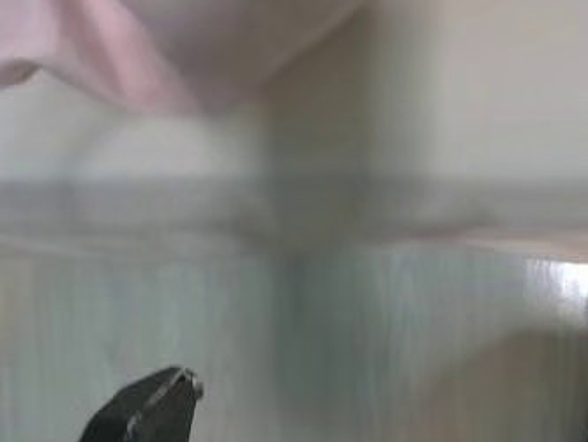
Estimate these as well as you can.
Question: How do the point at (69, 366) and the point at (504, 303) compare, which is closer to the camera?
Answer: The point at (504, 303).

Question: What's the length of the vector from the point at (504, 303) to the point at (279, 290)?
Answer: About 21.2 cm.

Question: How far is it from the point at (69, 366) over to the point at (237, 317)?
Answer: About 20.5 cm.

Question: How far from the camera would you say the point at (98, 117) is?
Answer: About 26.3 cm.

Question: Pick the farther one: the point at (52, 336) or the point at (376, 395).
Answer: The point at (52, 336).

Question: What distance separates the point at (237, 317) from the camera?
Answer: About 70.9 cm.

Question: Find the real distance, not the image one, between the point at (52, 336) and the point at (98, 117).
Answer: About 57.9 cm.

